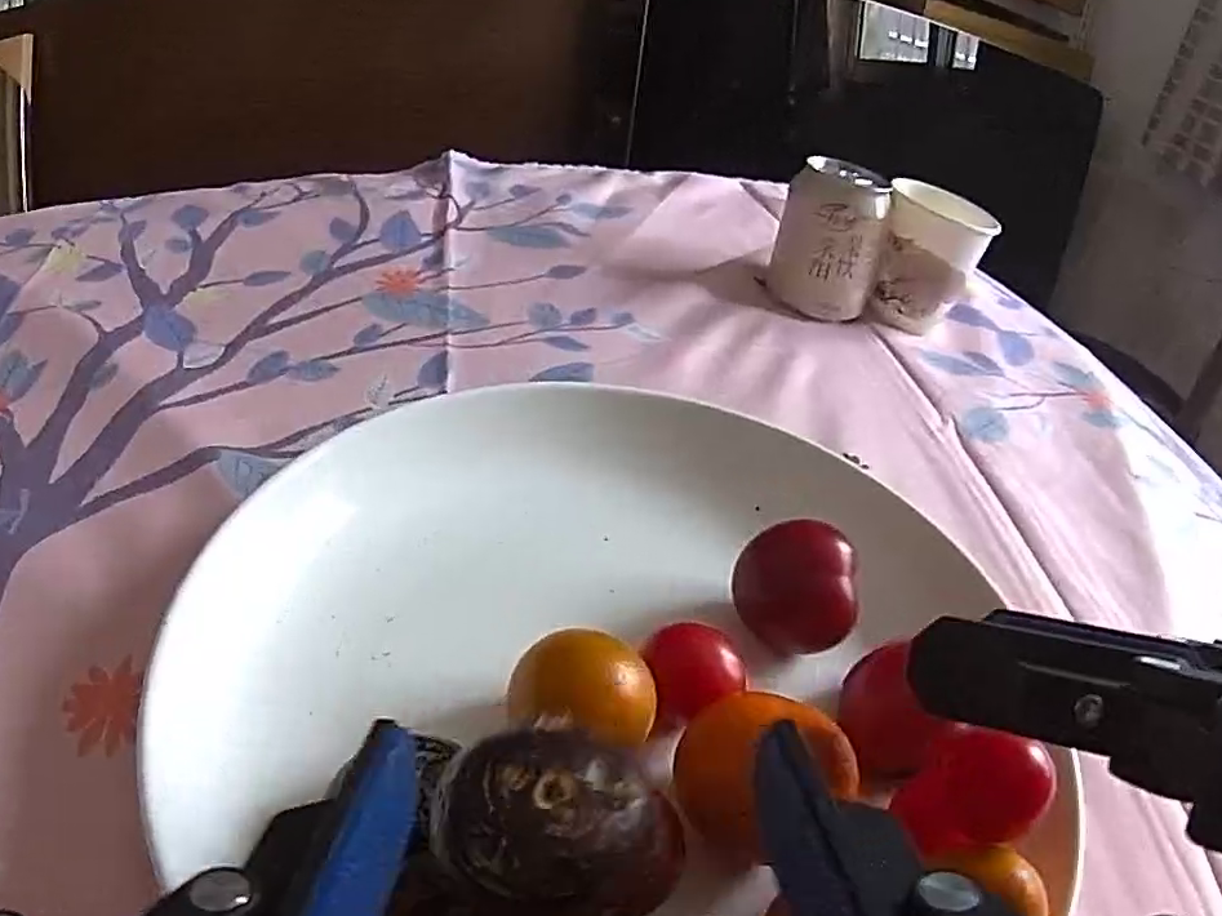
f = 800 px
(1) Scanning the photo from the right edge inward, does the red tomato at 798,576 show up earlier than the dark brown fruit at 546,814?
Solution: yes
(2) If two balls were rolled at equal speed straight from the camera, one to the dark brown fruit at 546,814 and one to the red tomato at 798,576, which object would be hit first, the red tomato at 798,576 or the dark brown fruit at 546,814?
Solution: the dark brown fruit
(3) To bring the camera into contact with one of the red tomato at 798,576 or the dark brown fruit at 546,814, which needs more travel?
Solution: the red tomato
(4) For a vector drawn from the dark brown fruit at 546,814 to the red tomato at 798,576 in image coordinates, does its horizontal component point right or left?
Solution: right
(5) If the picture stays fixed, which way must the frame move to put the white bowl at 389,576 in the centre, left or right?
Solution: left
